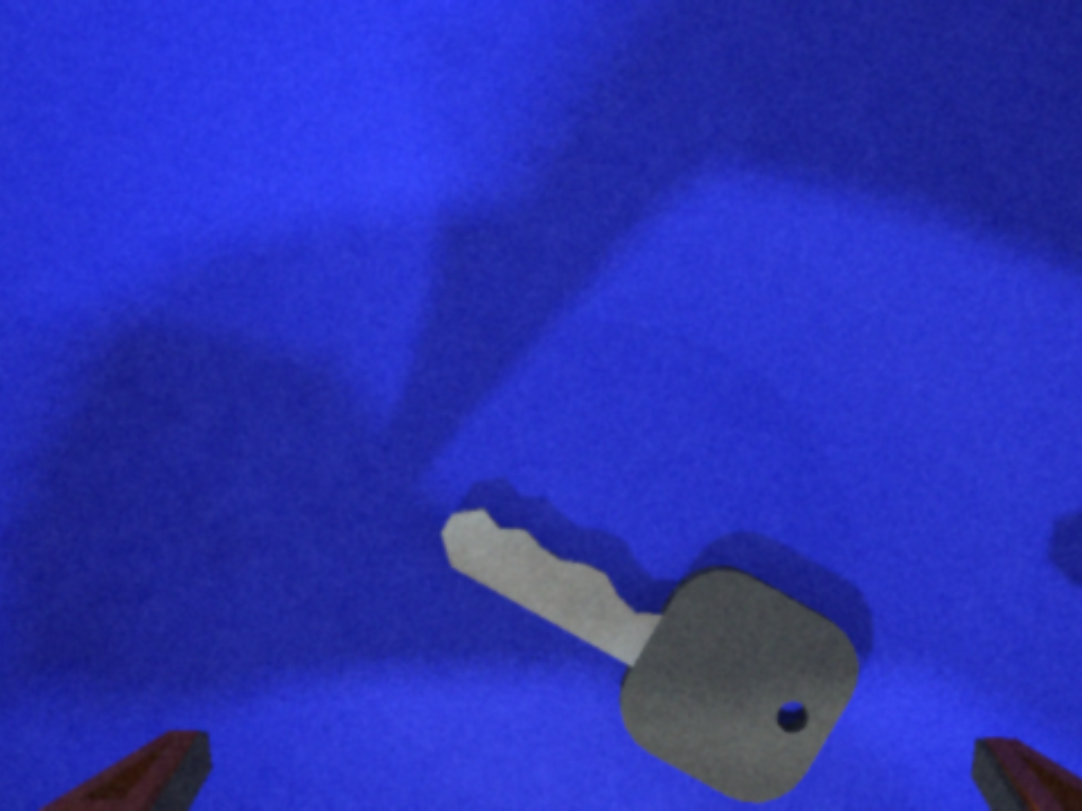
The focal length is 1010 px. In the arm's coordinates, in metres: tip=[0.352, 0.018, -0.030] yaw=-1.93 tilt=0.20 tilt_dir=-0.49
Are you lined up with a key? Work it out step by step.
Key: pixel (688, 656)
Where the gripper would land: (582, 674)
Error right in the picture ≈ 0.013 m
Error up in the picture ≈ 0.003 m
Picture right, in the arm's axes = (cos(yaw), sin(yaw)) = (cos(-1.93), sin(-1.93)) = (-0.352, -0.936)
Picture up, in the arm's axes = (-sin(yaw), cos(yaw)) = (0.936, -0.352)
Move = error right · picture right + error up · picture up = 0.013 · (-0.352, -0.936) + 0.003 · (0.936, -0.352) = (-0.002, -0.013) m
Goal = tip + move = (0.352, 0.018) + (-0.002, -0.013) = (0.350, 0.005) m
Length of the move = √((-0.002)² + (-0.013)²) = 0.013 m
Lined up (within 0.02 m)? 0.013 < 0.02, so yes
